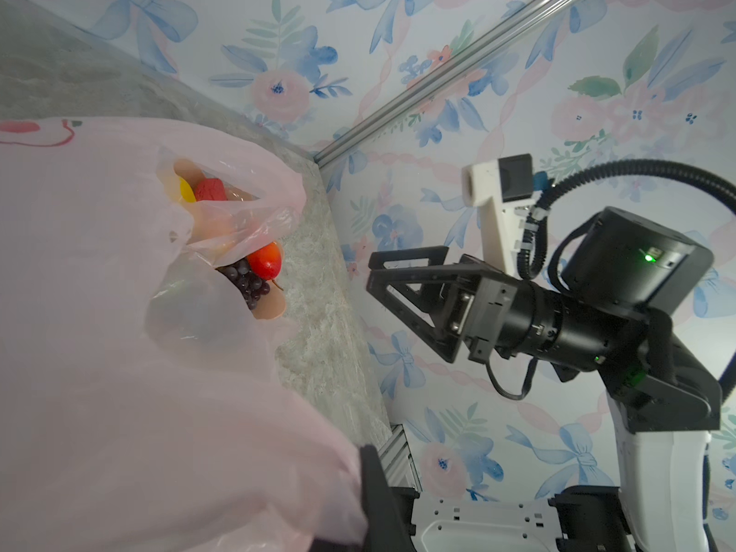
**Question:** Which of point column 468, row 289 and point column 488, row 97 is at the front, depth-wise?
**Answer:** Point column 468, row 289

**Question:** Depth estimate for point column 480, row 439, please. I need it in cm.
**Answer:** About 73.1 cm

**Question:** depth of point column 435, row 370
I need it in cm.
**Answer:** About 77.9 cm

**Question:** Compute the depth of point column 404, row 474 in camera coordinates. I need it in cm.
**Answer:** About 75.1 cm

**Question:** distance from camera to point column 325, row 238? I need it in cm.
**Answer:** About 80.2 cm

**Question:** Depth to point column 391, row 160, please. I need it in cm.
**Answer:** About 83.7 cm

